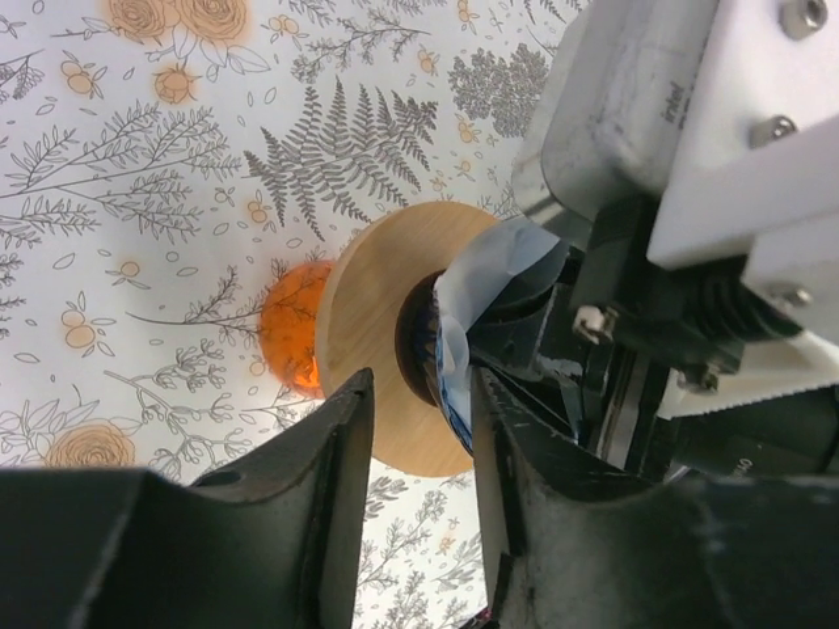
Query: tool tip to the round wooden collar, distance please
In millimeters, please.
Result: 81
